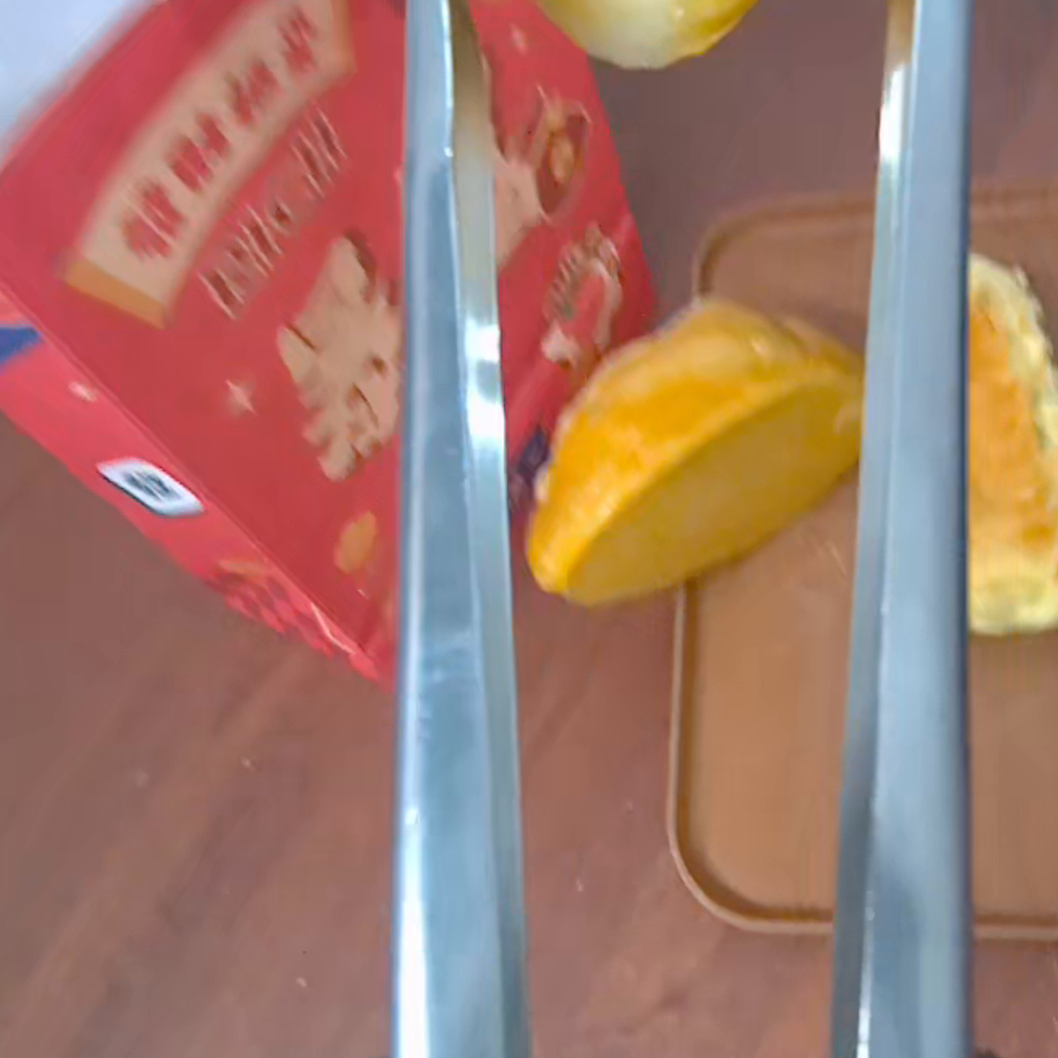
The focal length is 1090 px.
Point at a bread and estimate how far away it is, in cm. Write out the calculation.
Position in the image: (1028, 480)
Edge pixels: (1024, 278), (1030, 631)
Apparent size = √((1030 − 1024)² + (631 − 278)²) = 353 px
Physical size ≈ 13.5 cm
Distance = focal length × physical size ÷ apparent size = 1090 × 13.5 ÷ 353 = 41.7 cm
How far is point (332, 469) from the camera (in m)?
0.35
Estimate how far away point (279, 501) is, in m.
0.33
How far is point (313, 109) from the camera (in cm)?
29.0
